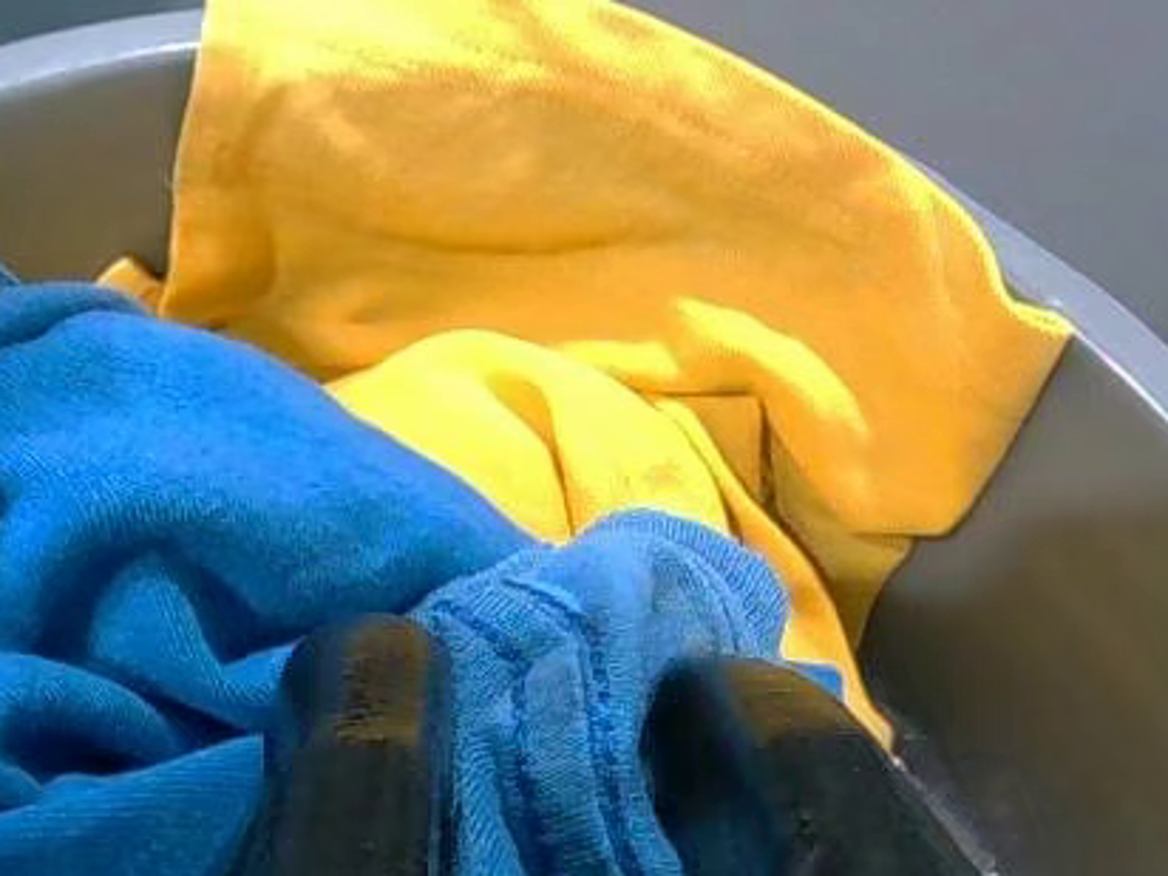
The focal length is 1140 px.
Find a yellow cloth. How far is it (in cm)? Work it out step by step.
Position in the image: (559, 242)
Endpoints: (201, 44), (977, 492)
Size in pixels = √((977 − 201)² + (492 − 44)²) = 896 px
True size ≈ 17.7 cm
Depth = focal length × true size / size in pixels = 1140 × 17.7 / 896 = 22.5 cm
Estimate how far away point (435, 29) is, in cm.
21.1
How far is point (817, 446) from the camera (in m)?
0.24
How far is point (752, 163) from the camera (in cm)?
22.1
